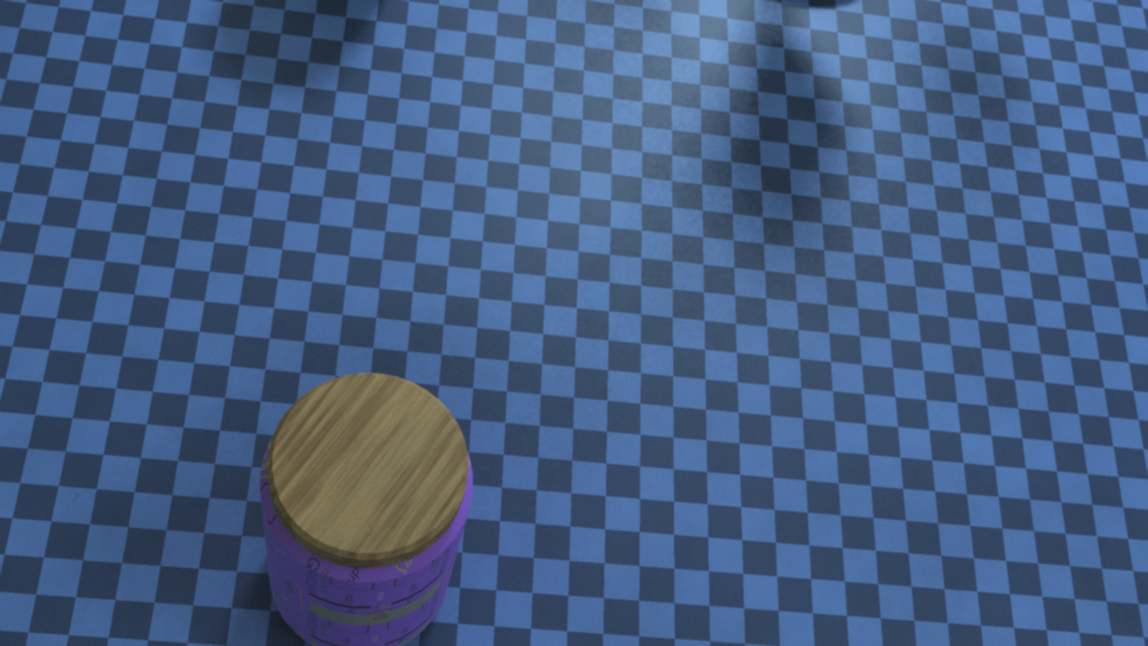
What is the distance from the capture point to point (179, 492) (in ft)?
2.226

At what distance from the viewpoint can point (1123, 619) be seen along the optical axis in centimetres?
72.7

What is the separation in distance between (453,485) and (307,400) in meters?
0.067

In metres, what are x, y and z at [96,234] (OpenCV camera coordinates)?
(-0.247, -0.046, 0.733)

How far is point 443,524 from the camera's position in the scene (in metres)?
0.543

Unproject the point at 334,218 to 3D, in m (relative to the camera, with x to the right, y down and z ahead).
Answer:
(-0.128, -0.056, 0.760)

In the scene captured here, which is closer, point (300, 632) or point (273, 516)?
point (273, 516)

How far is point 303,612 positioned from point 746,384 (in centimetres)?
26.9

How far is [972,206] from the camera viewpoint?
831 mm

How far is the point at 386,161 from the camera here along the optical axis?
78.1 centimetres

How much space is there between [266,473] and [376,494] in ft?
0.160

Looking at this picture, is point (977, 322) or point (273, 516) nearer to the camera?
point (273, 516)

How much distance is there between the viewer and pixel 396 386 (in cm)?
56.4

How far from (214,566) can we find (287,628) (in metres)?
0.046

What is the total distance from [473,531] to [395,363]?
0.098 meters

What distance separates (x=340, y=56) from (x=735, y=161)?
234mm

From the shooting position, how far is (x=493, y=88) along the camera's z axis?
81.5 centimetres

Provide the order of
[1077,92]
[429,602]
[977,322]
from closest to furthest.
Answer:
[429,602], [977,322], [1077,92]

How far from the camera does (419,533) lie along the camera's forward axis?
0.539 metres

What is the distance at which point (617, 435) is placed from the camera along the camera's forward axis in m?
0.728

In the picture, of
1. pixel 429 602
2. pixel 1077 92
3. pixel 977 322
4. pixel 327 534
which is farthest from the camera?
pixel 1077 92

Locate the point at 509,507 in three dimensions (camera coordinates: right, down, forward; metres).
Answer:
(-0.032, 0.091, 0.702)
